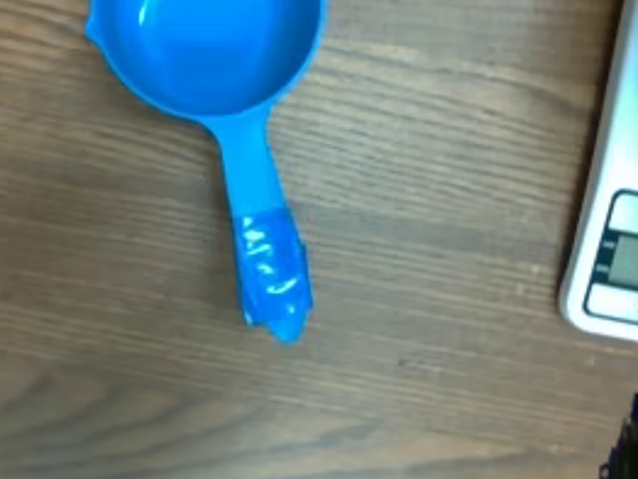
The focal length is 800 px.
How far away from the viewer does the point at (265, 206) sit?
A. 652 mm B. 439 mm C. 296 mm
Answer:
C
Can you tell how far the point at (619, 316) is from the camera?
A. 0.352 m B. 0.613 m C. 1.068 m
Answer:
A
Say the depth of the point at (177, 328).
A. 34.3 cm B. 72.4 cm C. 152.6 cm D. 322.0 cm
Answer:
A
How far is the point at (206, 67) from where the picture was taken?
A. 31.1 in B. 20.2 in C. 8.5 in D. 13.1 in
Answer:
D
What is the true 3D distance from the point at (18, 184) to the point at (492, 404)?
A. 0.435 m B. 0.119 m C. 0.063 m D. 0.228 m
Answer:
D
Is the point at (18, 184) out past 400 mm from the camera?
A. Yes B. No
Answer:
B
